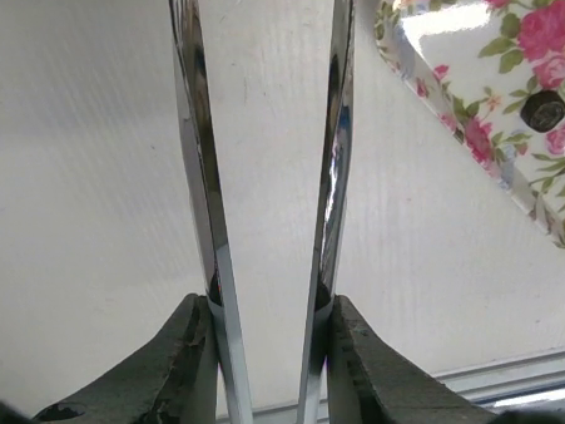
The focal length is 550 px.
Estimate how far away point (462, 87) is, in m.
0.240
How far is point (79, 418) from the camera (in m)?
0.065
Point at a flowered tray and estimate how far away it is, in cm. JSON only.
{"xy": [513, 4], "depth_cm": 21.6}
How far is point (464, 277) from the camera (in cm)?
33.4
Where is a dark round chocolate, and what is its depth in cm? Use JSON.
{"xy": [543, 113], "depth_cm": 24.5}
